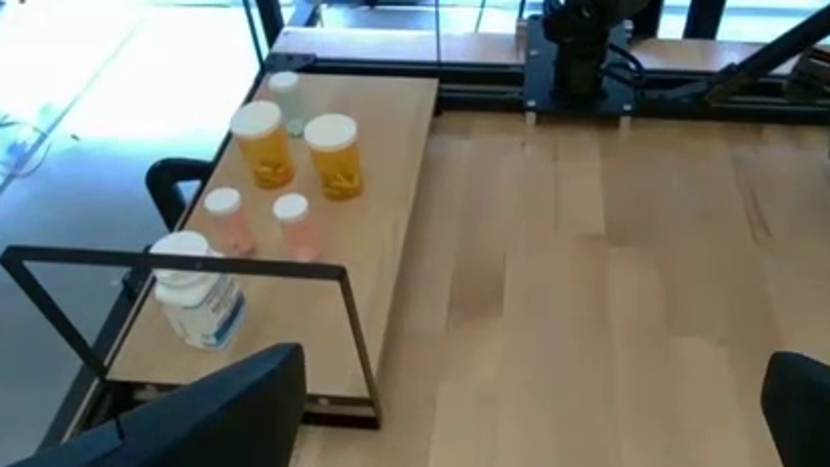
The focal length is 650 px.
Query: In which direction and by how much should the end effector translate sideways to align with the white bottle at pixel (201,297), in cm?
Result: left: 20.1cm
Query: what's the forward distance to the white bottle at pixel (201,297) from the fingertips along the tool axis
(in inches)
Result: approximately 12.4in
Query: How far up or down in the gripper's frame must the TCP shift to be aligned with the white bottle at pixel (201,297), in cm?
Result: down: 11.7cm
